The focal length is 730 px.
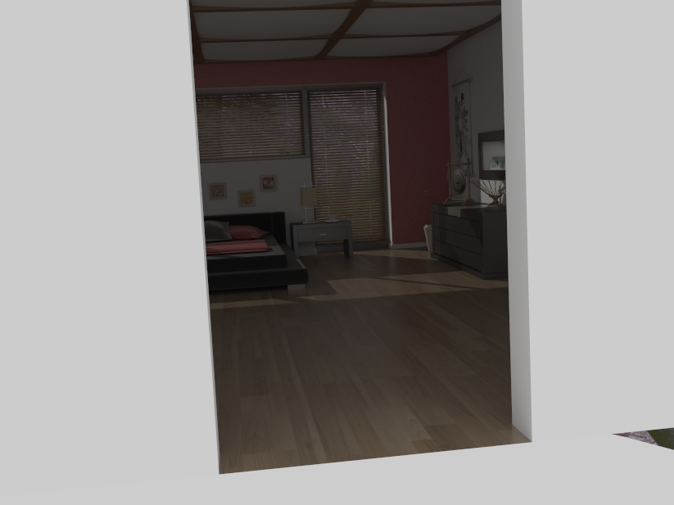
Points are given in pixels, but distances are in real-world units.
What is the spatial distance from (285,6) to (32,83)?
11.9 feet

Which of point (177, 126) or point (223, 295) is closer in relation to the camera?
point (177, 126)

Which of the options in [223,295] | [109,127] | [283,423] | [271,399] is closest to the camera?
[109,127]

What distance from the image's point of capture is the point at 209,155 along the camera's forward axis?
353 inches

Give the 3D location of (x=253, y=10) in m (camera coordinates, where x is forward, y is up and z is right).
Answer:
(5.74, 1.93, -0.67)

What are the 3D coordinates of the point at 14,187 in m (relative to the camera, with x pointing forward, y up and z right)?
(2.45, 0.22, -1.10)

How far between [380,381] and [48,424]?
5.55ft

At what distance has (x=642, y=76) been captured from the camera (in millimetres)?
2733

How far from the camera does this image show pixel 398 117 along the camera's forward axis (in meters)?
9.07

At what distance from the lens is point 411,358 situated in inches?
162

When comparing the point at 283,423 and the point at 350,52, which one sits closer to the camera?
the point at 283,423

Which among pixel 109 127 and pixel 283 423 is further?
pixel 283 423

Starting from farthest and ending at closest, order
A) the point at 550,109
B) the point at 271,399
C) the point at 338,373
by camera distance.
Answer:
the point at 338,373 > the point at 271,399 > the point at 550,109

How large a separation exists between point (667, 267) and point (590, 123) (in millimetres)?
642

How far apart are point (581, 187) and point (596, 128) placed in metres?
0.22

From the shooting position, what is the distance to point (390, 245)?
365 inches

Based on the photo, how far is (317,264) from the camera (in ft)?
26.7

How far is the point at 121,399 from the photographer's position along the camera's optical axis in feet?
8.48

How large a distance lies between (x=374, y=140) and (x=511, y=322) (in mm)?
6574

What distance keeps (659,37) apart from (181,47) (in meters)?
1.77

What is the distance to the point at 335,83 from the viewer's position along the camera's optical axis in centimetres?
897

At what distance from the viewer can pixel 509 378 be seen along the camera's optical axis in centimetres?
365

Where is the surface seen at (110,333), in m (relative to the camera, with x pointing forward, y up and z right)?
(2.55, -0.29, -0.80)
